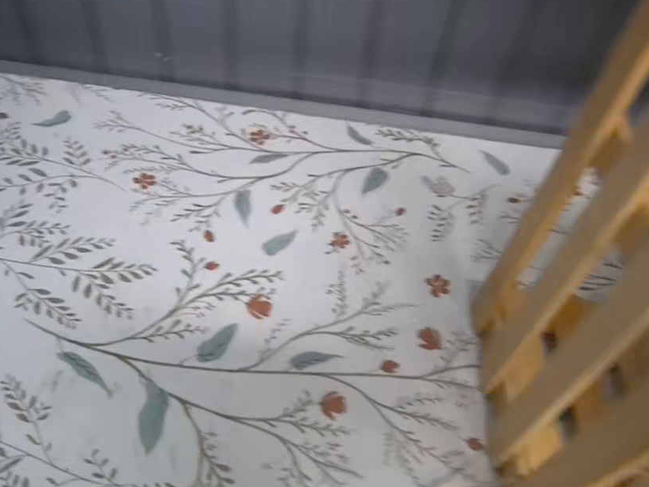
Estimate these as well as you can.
What's the depth to the surface at (245, 369), in centimetres?
~29.7 cm
I'd like the distance from the camera to the surface at (113, 190). I need it in centimetres.
~36.9 cm
Is the surface at (260, 53) at a shallower depth than the surface at (505, 398)?
nope
Would the surface at (56, 321) be farther from the viewpoint than the surface at (24, 209)?
nope
Compute the depth of the surface at (17, 209) in camera coordinates. I need it in centimetres.
~34.9 cm
Tell me the distance between the surface at (245, 369) and the surface at (24, 209). I need it in centimetres.
~18.4 cm
